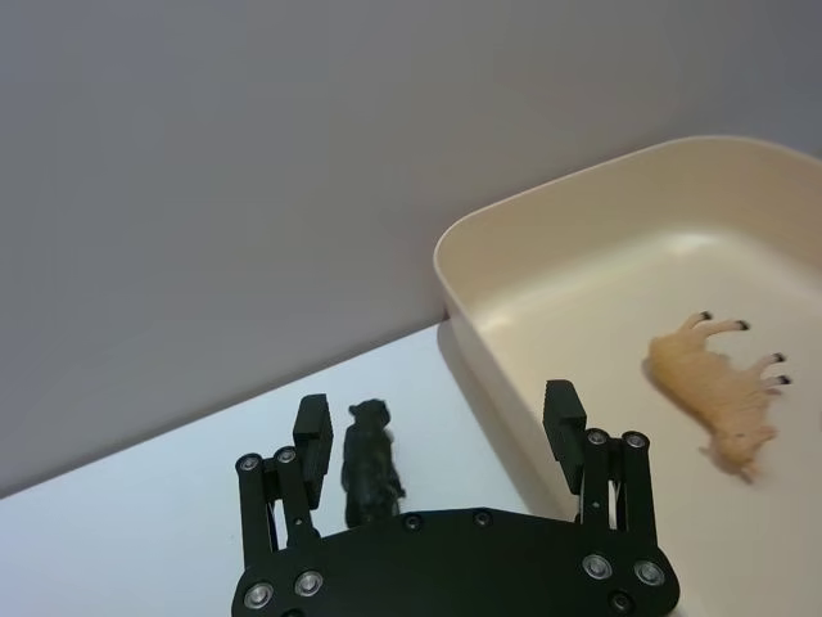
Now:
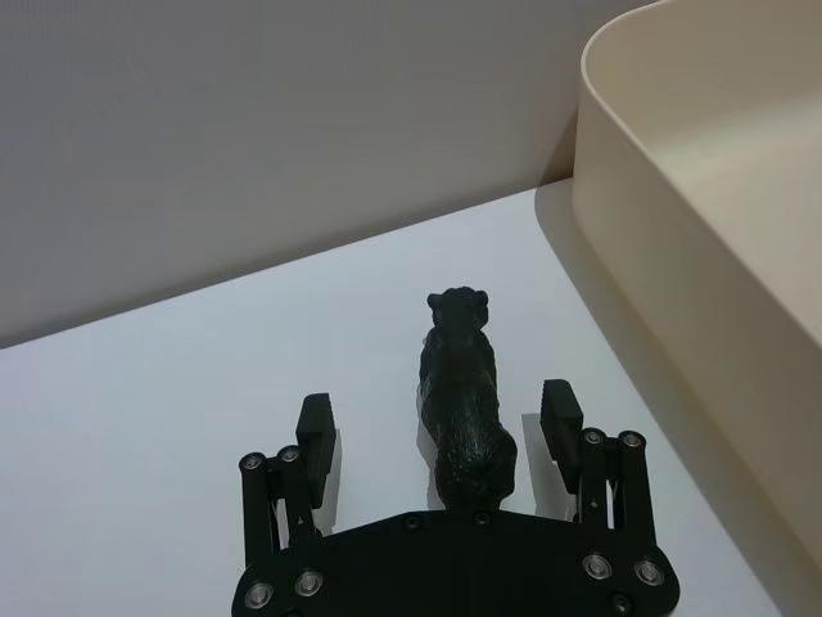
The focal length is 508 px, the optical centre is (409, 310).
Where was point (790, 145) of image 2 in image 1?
[590, 271]
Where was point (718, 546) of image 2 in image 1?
hidden
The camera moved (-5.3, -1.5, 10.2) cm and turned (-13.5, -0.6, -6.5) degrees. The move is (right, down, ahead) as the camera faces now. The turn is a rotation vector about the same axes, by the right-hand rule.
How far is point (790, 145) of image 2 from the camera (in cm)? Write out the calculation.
Same point in image 1: (590, 271)
Lens distortion: small
Without the rotation = (590, 271) rotated by (13.5, 0.6, 6.5) degrees = (614, 169)
Disparity in x = 614 - 790 = -176 px
Pixels from centre = 614 - 409 = 205 px
Depth = (focal length · move right - pixels from centre · move ahead) / disparity = (508 · (-5.3) - 205 · 10.2) / (-176) = (-2692.4 - 2091) / (-176) = -4783.4 / (-176) = 27.2 cm
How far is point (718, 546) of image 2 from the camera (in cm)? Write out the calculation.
Same point in image 1: hidden, so can't triangulate
Estimated depth ≈ 18.5 cm
